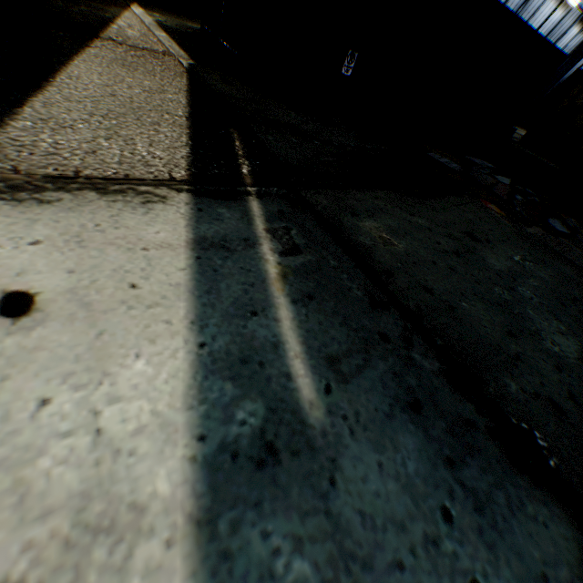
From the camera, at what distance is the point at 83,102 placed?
9.73 feet

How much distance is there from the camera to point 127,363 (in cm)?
132

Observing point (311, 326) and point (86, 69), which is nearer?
point (311, 326)

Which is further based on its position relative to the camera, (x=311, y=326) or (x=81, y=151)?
(x=81, y=151)

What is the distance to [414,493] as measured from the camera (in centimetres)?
131

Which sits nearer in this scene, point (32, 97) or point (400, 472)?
point (400, 472)

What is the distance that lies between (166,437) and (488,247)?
4.01 metres

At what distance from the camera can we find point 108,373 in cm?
127

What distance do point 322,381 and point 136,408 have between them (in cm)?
89

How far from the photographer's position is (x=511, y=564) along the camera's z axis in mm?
1232

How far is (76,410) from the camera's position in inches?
44.7

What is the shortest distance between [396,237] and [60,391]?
292 centimetres

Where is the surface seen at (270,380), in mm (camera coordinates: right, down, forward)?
(-108, 450, 1476)

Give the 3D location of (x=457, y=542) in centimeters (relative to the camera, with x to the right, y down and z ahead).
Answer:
(70, 106, 123)

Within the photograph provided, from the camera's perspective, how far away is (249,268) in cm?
201

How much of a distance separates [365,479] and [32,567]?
116 centimetres

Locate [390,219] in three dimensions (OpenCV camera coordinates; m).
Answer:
(1.12, -0.82, 3.31)

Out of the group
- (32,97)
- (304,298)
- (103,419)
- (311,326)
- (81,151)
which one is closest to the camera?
(103,419)

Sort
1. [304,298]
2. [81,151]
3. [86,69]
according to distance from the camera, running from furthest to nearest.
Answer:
[86,69] → [81,151] → [304,298]

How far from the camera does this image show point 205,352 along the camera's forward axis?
4.83ft

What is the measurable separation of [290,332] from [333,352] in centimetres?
28

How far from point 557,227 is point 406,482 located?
6250mm

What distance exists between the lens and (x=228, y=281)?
6.09ft
